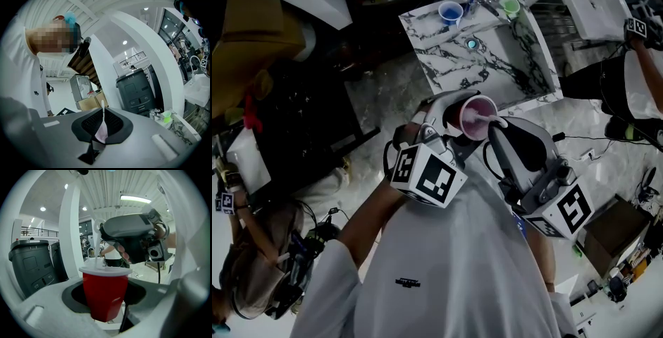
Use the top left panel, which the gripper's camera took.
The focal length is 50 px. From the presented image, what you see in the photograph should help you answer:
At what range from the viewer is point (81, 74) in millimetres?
2289

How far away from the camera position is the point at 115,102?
2.998ft

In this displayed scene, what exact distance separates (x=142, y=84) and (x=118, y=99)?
62.6 cm

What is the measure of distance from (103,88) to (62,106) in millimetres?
2987

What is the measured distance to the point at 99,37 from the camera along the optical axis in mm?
3043

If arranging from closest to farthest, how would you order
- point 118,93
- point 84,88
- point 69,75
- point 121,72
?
point 118,93 < point 84,88 < point 121,72 < point 69,75

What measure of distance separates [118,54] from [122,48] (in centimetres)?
68.2

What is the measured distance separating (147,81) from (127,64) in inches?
184.79

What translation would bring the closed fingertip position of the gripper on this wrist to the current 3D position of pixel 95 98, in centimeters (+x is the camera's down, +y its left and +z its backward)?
(18.2, 12.8, -61.0)

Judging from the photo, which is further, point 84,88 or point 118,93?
point 84,88

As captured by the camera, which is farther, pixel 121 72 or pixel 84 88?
pixel 121 72

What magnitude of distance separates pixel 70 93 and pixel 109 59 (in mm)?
3095

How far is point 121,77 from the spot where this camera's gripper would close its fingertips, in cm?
76.3

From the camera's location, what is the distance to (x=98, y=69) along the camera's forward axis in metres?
0.910

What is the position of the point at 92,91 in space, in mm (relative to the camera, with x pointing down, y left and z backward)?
(227, 317, -1286)

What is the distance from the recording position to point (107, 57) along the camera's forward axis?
2014 millimetres

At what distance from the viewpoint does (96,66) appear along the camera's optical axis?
36.49 inches

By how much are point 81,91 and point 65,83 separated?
2.371m

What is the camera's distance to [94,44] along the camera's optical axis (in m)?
1.223

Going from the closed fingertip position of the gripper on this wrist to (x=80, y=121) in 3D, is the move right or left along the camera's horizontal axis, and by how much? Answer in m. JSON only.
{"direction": "left", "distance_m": 0.026}

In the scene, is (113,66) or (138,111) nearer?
(138,111)

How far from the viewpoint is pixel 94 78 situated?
2.669 meters

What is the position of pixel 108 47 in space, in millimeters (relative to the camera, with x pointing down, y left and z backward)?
(-3311, -345, -3979)

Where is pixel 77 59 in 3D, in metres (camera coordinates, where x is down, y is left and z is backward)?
(-0.922, 1.069, -1.696)

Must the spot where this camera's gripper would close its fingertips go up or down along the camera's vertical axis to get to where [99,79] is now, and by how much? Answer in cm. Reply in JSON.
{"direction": "up", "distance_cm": 12.5}

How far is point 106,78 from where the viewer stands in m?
1.021

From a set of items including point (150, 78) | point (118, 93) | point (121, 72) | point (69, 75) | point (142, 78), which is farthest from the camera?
point (69, 75)
